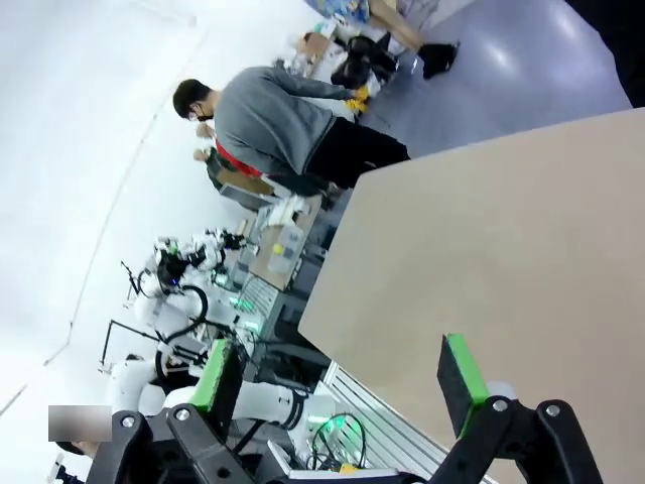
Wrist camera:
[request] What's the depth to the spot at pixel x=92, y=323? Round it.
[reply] 3.8 m
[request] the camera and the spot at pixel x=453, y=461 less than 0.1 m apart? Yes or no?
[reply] Yes
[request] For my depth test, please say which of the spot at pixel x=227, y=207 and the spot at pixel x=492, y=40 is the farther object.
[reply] The spot at pixel x=227, y=207
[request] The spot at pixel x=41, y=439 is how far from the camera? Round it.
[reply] 2.8 m
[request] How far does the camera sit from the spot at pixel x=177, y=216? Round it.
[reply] 4.2 m
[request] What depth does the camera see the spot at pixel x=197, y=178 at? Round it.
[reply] 4.3 m
